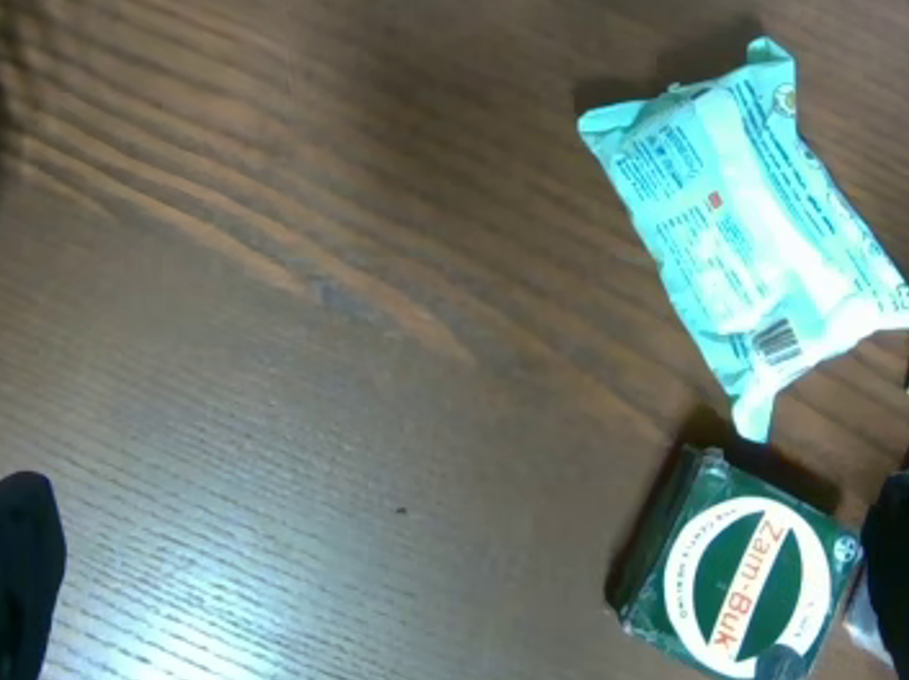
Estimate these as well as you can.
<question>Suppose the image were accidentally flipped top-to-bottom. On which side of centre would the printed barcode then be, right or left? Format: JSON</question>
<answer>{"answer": "right"}</answer>
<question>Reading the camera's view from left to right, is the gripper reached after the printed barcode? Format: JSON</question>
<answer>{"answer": "no"}</answer>
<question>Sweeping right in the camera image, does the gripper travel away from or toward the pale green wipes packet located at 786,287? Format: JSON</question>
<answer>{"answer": "toward"}</answer>
